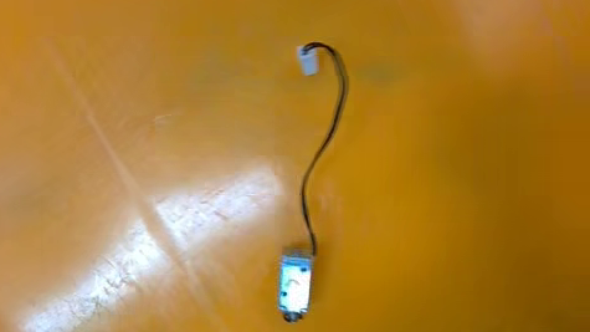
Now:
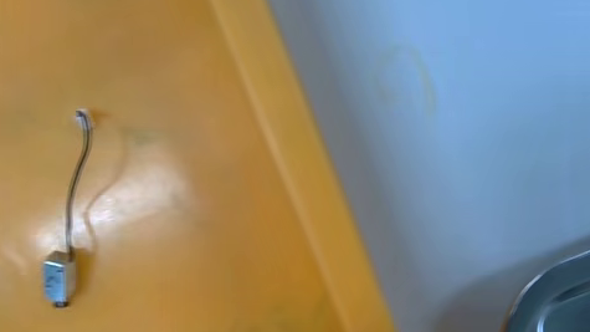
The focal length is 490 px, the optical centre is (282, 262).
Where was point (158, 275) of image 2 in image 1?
[420, 259]
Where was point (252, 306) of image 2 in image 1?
[552, 281]
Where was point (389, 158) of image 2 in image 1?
out of view
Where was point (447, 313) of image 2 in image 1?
out of view
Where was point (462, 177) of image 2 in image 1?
out of view
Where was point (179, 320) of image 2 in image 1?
[453, 314]
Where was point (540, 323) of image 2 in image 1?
out of view
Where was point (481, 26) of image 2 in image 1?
out of view
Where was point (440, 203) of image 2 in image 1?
out of view
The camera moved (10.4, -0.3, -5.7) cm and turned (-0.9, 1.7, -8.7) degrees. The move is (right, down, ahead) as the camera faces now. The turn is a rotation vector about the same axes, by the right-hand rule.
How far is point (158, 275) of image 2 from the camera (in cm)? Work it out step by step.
Same point in image 1: (420, 259)
Lens distortion: small
Without the rotation = (420, 259) rotated by (0.9, -1.7, 8.7) degrees = (404, 271)
Disparity in x = 404 - 158 = 246 px
Pixels from centre = 404 - 282 = 122 px
Depth = (focal length * move right - pixels from centre * move ahead) / disparity = (490 * 10.4 - 122 * (-5.7)) / 246 = (5096 - (-695.4)) / 246 = 5791.4 / 246 = 23.5 cm
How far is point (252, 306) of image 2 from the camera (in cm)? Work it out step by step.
Same point in image 1: (552, 281)
Lens distortion: small
Without the rotation = (552, 281) rotated by (0.9, -1.7, 8.7) degrees = (528, 312)
Disparity in x = 528 - 252 = 276 px
Pixels from centre = 528 - 282 = 246 px
Depth = (focal length * move right - pixels from centre * move ahead) / disparity = (490 * 10.4 - 246 * (-5.7)) / 276 = (5096 - (-1402.2)) / 276 = 6498.2 / 276 = 23.5 cm
